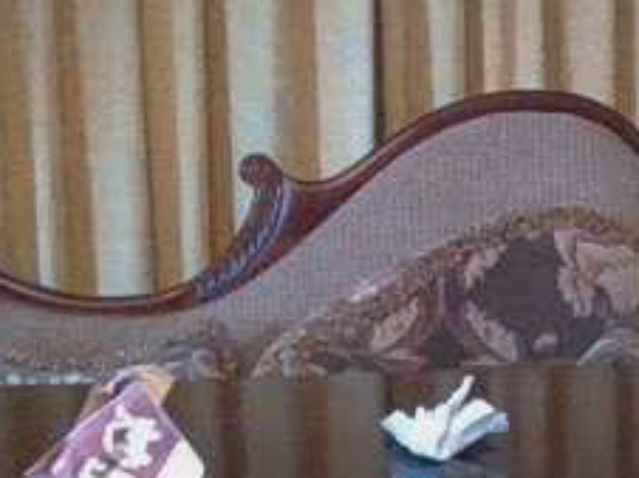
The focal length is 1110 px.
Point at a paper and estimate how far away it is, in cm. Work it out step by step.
Position in the image: (439, 431)
Endpoints: (403, 443), (488, 403)
Size in the image = √((488 − 403)² + (443 − 403)²) = 94 px
True size ≈ 6.1 cm
Depth = focal length × true size ÷ size in the image = 1110 × 6.1 ÷ 94 = 72.0 cm
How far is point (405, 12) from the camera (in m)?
2.647
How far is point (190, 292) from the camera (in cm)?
212.5
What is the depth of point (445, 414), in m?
0.718
